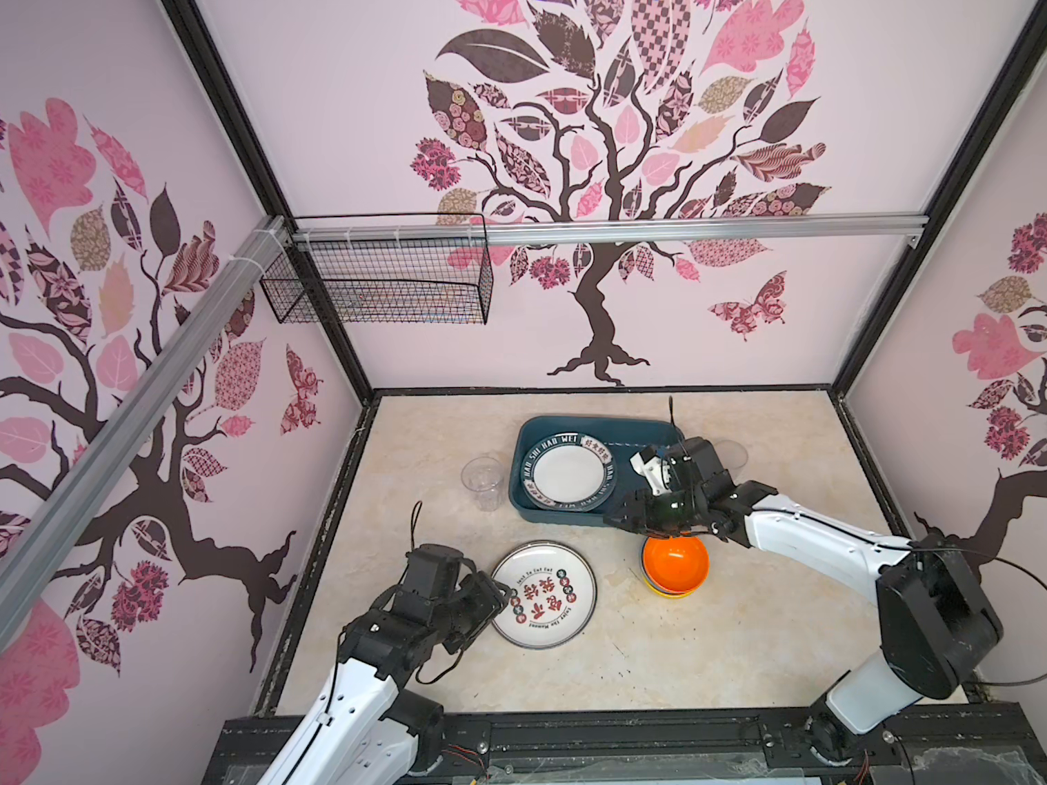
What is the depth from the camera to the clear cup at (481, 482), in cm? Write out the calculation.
Edge pixels: (481, 455), (481, 510)
Real size ≈ 11.2 cm
Apparent size = 510 - 455 = 55 px
Focal length ≈ 500 px
Distance = focal length · real size / apparent size = 500 · 11.2 / 55 = 101.8 cm
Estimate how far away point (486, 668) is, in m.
0.84
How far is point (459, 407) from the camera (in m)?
1.22
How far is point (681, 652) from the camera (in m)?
0.85
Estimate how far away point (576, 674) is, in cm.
83.1
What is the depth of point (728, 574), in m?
0.94
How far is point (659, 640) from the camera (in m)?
0.87
